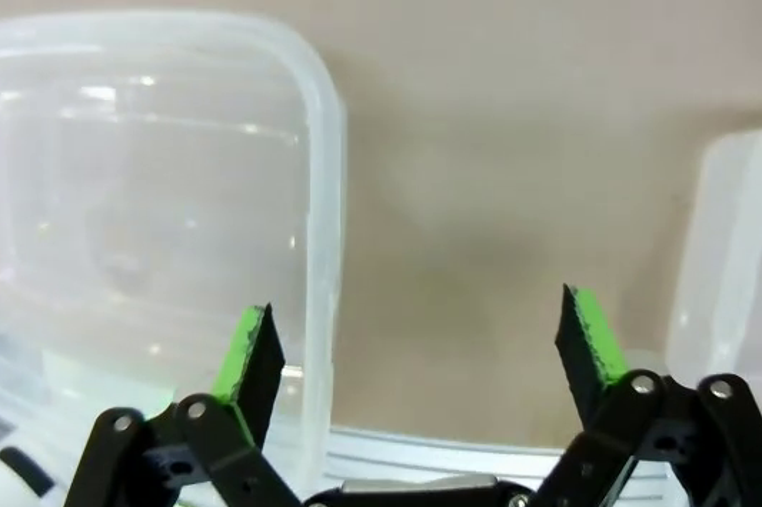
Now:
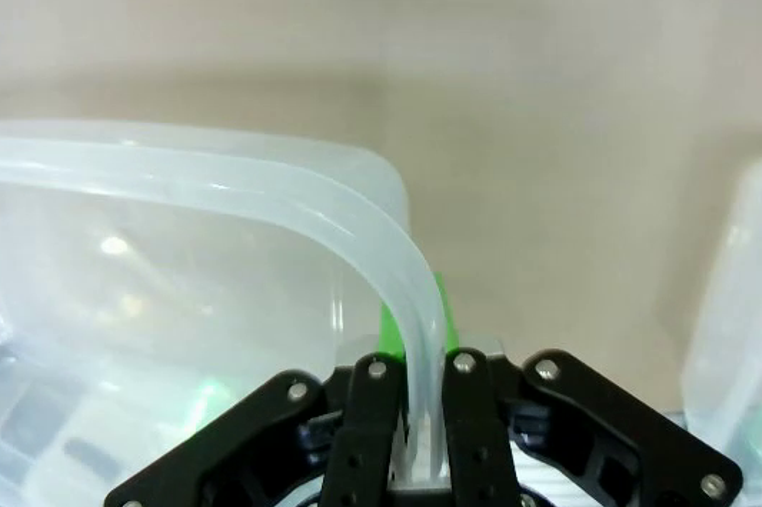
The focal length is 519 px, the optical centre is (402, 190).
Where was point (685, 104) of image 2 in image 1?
[619, 76]
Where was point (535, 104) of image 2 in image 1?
[458, 78]
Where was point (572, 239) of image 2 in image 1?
[506, 225]
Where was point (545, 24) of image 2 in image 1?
out of view
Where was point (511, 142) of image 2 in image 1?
[434, 116]
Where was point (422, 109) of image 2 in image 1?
[347, 84]
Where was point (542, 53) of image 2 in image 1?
[463, 25]
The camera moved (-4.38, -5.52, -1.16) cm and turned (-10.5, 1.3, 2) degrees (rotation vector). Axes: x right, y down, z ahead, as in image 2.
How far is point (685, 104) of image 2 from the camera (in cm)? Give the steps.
Match in image 1: (619, 76)
Lens distortion: too large to triangulate
Depth by eye ≈ 22.4 cm
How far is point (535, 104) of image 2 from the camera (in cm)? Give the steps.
Match in image 1: (458, 78)
Lens distortion: small
With the camera's turn undone = (458, 78) rotated by (10.5, -1.3, -2) degrees = (443, -28)
Shift in y = -28 - 104 = -132 px
Pixels from centre = -28 - 190 = -218 px
Depth = (focal length * move down - pixels from centre * move ahead) / shift = (519 * (-5.52) - (-218) * (-1.16)) / (-132) = (-2864.88 - 252.88) / (-132) = -3117.76 / (-132) = 23.6 cm
